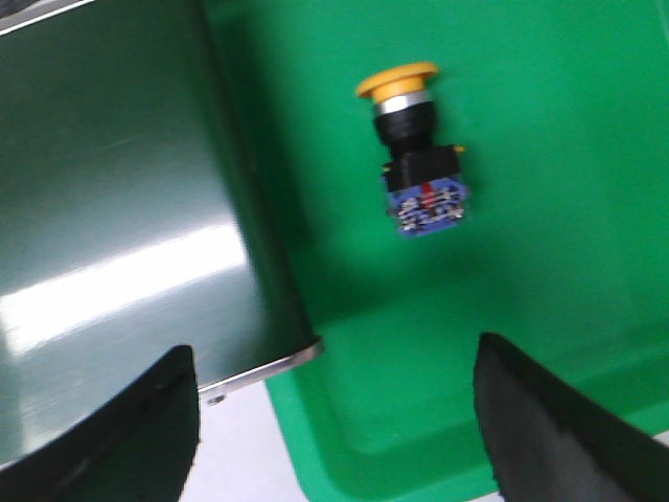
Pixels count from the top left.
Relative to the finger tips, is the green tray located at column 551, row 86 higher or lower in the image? Higher
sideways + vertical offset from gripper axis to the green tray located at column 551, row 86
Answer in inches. Right: 4.1 inches; up: 2.0 inches
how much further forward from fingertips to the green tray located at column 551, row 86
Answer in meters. 0.172 meters
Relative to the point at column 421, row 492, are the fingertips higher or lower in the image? Higher
